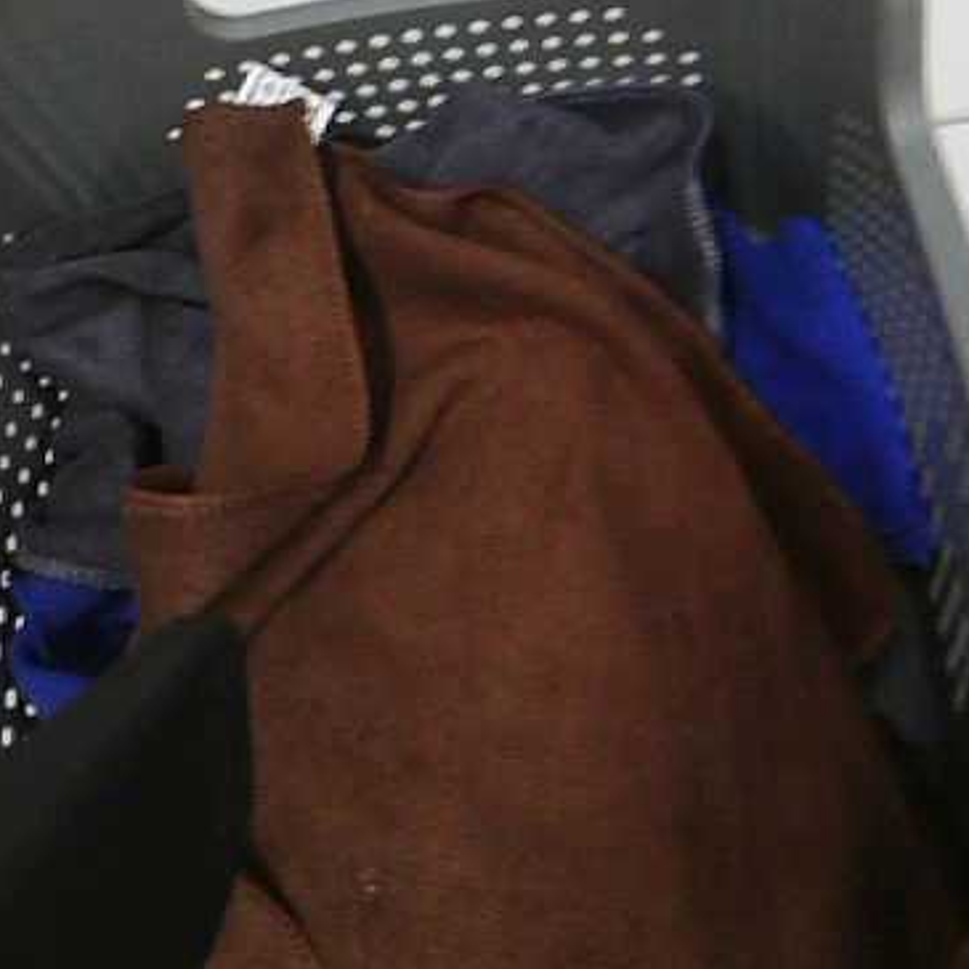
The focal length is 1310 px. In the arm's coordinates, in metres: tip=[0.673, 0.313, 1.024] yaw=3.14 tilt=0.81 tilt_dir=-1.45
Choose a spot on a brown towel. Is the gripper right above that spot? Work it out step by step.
Brown towel: pixel (532, 665)
Going straight down, the gripper lands at: (695, 877)
Error right in the image: about -0.039 m
Error up in the image: about 0.049 m
Image right, in the arm's axes = (cos(yaw), sin(yaw)) = (cos(3.14), sin(3.14)) = (-1.000, 0.002)
Image up, in the arm's axes = (-sin(yaw), cos(yaw)) = (-0.002, -1.000)
Move = error right * image right + error up * image up = -0.039 * (-1.000, 0.002) + 0.049 * (-0.002, -1.000) = (0.039, -0.049) m
Target = tip + move = (0.673, 0.313) + (0.039, -0.049) = (0.712, 0.264) m
Distance to move = sqrt(0.039^2 + (-0.049)^2) = 0.063 m
Lined up (within 0.02 m)? 0.063 >= 0.02, so no
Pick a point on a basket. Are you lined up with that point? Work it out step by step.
Basket: pixel (821, 25)
Going straight down, the gripper lands at: (695, 877)
Error right in the image: about 0.041 m
Error up in the image: about 0.207 m
Image right, in the arm's axes = (cos(yaw), sin(yaw)) = (cos(3.14), sin(3.14)) = (-1.000, 0.002)
Image up, in the arm's axes = (-sin(yaw), cos(yaw)) = (-0.002, -1.000)
Move = error right * image right + error up * image up = 0.041 * (-1.000, 0.002) + 0.207 * (-0.002, -1.000) = (-0.041, -0.207) m
Target = tip + move = (0.673, 0.313) + (-0.041, -0.207) = (0.632, 0.106) m
Distance to move = sqrt((-0.041)^2 + (-0.207)^2) = 0.211 m
Lined up (within 0.02 m)? 0.211 >= 0.02, so no
